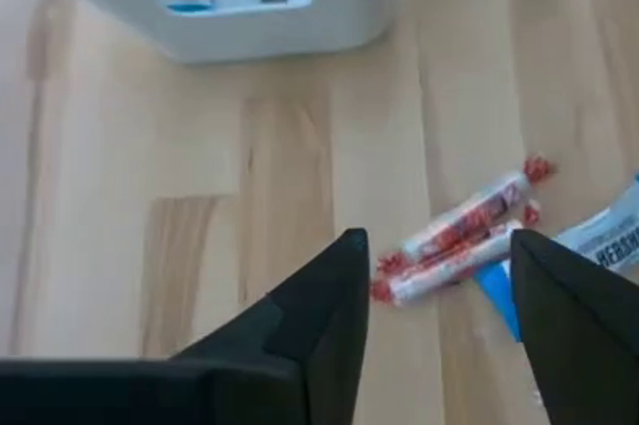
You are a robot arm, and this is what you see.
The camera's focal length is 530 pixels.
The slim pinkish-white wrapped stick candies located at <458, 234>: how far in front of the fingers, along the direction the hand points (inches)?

4.1 inches

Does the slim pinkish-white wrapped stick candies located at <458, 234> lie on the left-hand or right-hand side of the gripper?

Right

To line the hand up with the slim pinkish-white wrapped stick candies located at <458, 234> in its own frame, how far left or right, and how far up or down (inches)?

Right: 0.7 inches, then down: 2.0 inches

